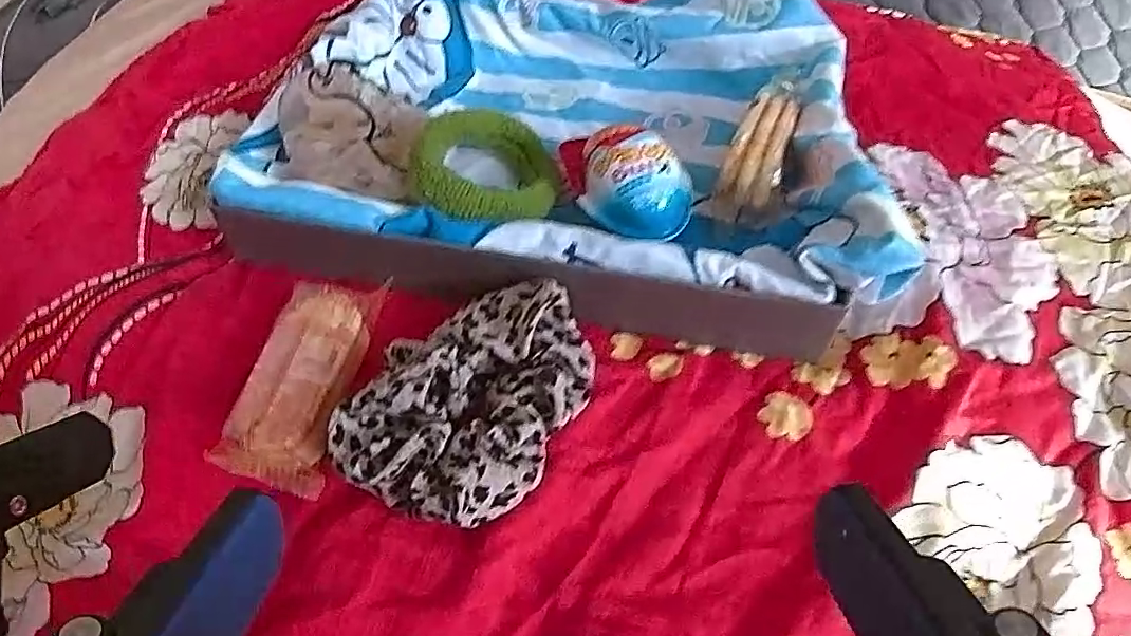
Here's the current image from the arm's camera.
- The blue-striped cartoon cloth located at column 678, row 63 is fixed in place; which horizontal direction should the leopard-print scrunchie be shifted to reach it?
A: right B: left
- A
- From the camera's point of view, does the leopard-print scrunchie need to move closer or farther to get to the blue-striped cartoon cloth located at column 678, row 63?
A: farther B: closer
- A
- In terms of width, is the leopard-print scrunchie larger than 4cm?
A: No B: Yes
- B
- vertically in the picture, does the leopard-print scrunchie go down or up to reach the blue-striped cartoon cloth located at column 678, row 63?
A: up B: down
- A
